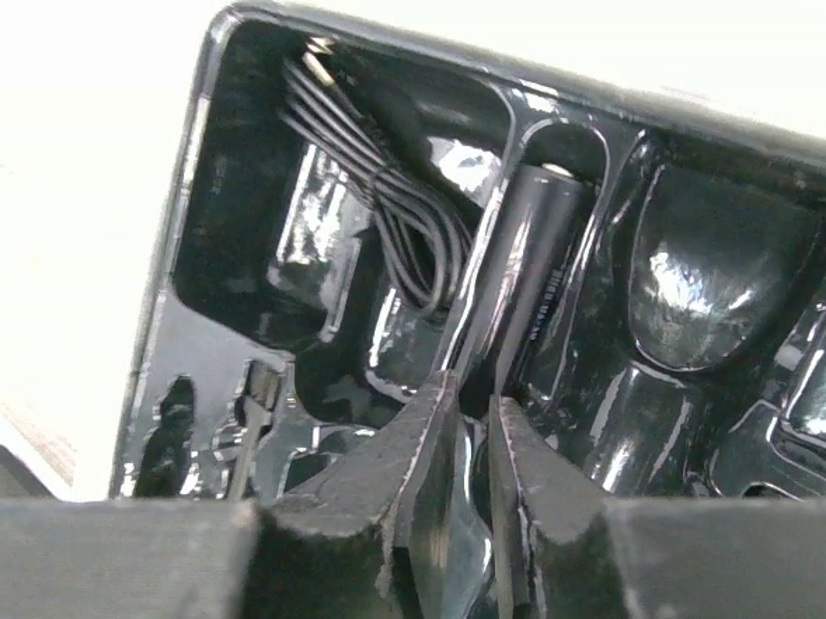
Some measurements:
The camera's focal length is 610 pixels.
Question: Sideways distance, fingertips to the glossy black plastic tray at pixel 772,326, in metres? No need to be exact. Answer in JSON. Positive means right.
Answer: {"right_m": 0.08}

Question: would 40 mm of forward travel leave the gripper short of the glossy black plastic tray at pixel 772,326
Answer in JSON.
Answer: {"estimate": false}

